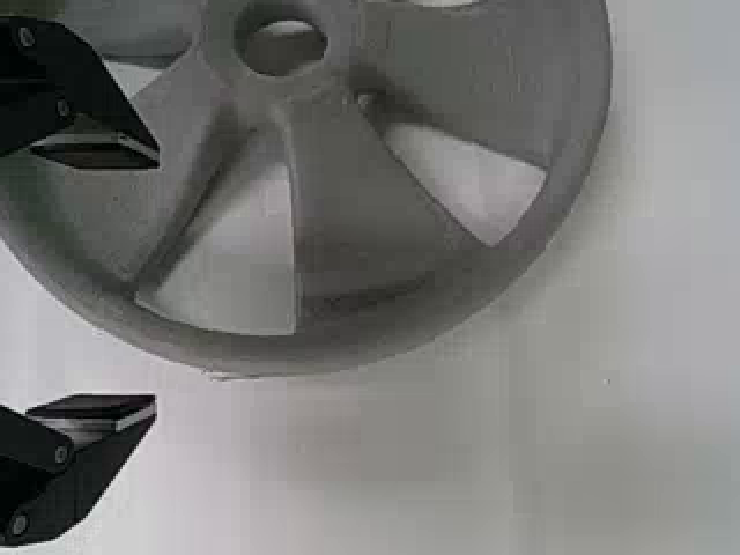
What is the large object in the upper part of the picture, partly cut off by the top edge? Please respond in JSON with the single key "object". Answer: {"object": "spoked wheel"}
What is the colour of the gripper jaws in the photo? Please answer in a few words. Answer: Mostly black
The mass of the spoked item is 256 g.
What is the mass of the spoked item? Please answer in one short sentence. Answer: The mass of the spoked item is 256 g.
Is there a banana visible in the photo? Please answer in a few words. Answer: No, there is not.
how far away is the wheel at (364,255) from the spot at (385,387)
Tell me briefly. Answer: Close to 0.063 m.
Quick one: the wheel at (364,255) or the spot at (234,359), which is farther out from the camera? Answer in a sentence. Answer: The wheel at (364,255) is the more distant one.
